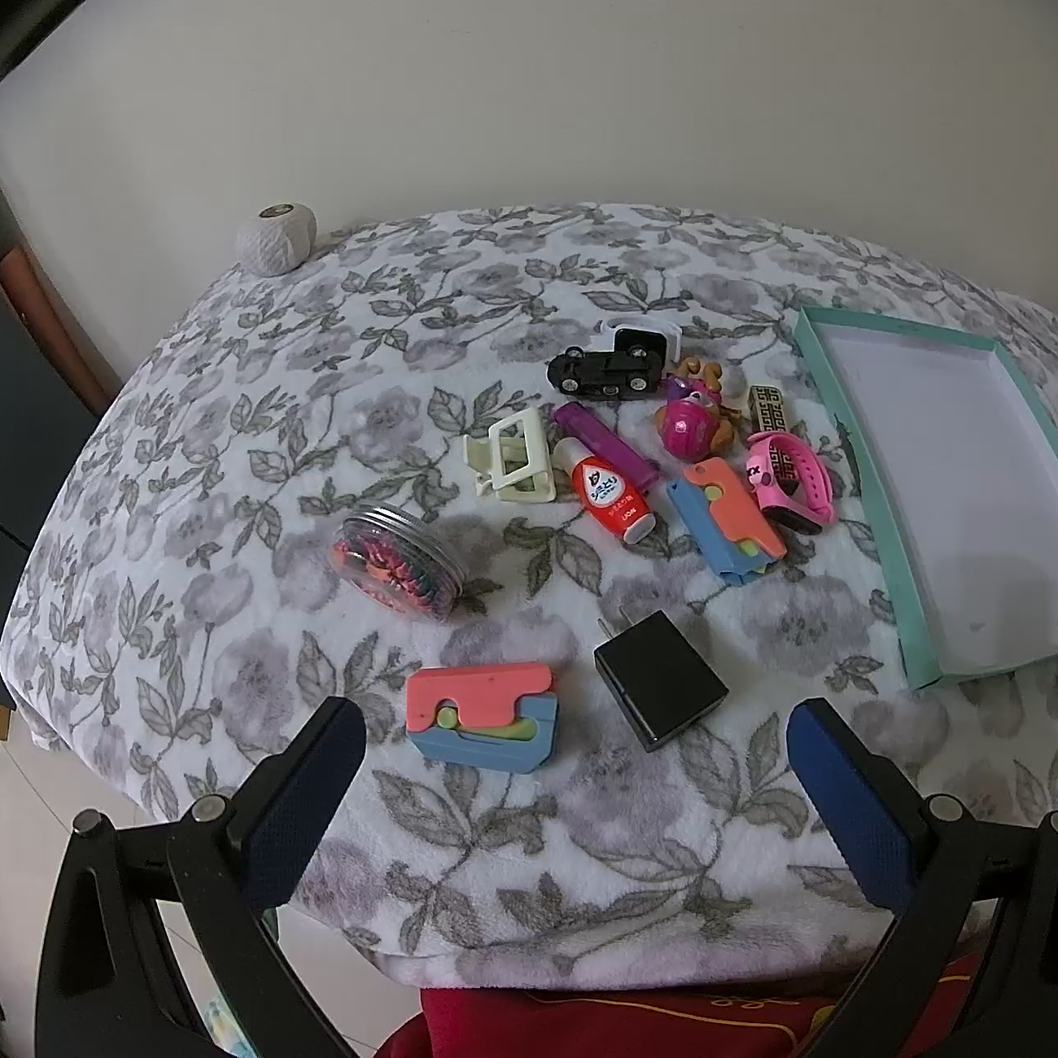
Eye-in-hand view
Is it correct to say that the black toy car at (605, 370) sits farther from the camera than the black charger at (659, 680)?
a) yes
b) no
a
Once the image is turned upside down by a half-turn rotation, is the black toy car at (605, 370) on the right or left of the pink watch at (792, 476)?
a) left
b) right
b
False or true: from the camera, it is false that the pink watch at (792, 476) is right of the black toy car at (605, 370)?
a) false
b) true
a
